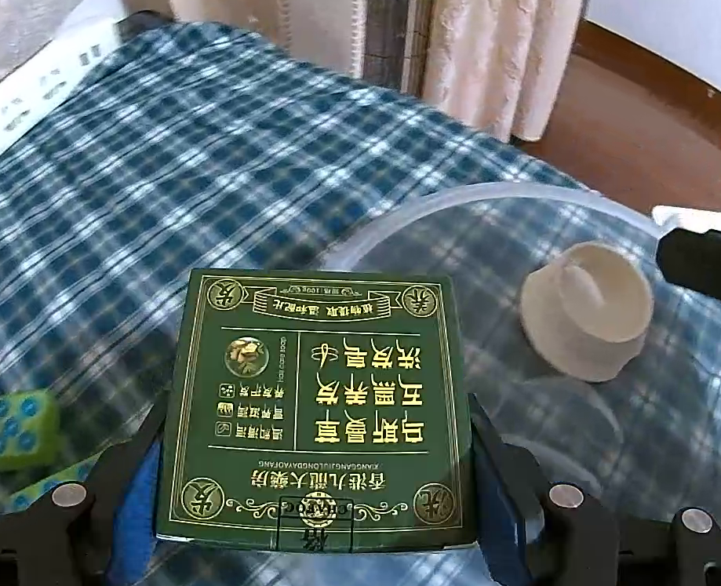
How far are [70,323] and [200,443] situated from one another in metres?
0.147

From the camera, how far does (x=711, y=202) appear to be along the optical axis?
1.437m

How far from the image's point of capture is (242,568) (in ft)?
0.476

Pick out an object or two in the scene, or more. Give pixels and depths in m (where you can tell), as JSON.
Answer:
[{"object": "small white cup", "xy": [585, 308], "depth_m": 0.191}, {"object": "white power strip", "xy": [24, 108], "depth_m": 0.276}, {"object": "green box", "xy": [318, 404], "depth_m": 0.097}, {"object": "bench", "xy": [189, 179], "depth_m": 0.255}, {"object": "clear plastic bowl", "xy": [479, 214]}]

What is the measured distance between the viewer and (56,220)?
0.769ft

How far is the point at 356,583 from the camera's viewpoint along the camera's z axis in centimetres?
14.5

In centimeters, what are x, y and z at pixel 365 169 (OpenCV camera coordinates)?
(0.4, -6.8, 26.3)

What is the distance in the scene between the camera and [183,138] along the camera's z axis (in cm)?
27.9

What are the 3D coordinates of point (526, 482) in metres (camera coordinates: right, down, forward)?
(0.032, 0.036, 0.082)

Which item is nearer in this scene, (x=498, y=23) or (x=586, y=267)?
(x=586, y=267)

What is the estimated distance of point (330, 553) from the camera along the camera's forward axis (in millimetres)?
84

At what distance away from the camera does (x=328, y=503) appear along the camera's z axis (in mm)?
88

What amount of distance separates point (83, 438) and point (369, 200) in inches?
7.02

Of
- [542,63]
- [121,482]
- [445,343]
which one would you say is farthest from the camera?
[542,63]

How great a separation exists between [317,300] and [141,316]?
127mm

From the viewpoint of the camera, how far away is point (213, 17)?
17.52 inches

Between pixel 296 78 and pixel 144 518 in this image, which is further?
pixel 296 78

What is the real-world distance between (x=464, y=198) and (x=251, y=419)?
148 mm
